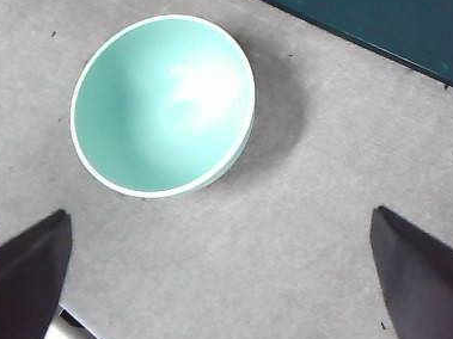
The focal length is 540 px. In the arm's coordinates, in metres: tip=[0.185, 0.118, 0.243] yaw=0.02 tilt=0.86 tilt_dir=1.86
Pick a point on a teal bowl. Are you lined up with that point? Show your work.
Teal bowl: pixel (164, 104)
Spot straight below the gripper: (332, 306)
Gap right in the image ~ -0.105 m
Gap up in the image ~ 0.135 m
Image right, in the arm's axes = (cos(yaw), sin(yaw)) = (cos(0.02), sin(0.02)) = (1.000, 0.020)
Image up, in the arm's axes = (-sin(yaw), cos(yaw)) = (-0.020, 1.000)
Move = gap right * image right + gap up * image up = -0.105 * (1.000, 0.020) + 0.135 * (-0.020, 1.000) = (-0.108, 0.133) m
Target = tip + move = (0.185, 0.118) + (-0.108, 0.133) = (0.077, 0.251) m
Length of the move = sqrt((-0.108)**2 + 0.133**2) = 0.171 m
Lined up (within 0.02 m)? 0.171 >= 0.02, so no
